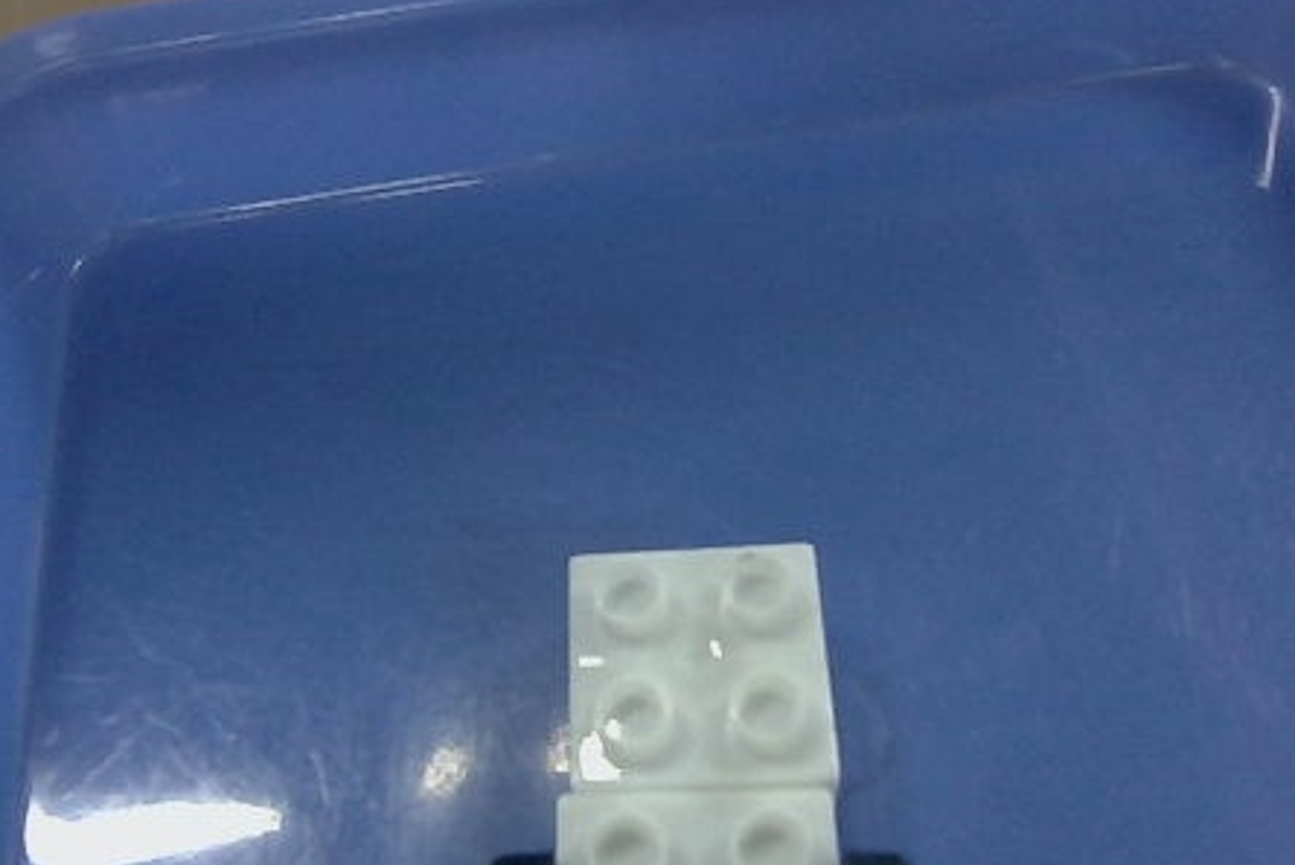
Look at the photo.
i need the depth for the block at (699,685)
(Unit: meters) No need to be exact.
0.16

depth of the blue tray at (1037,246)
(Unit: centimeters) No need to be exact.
23

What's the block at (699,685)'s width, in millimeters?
31

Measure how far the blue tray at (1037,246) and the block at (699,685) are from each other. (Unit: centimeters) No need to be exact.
11

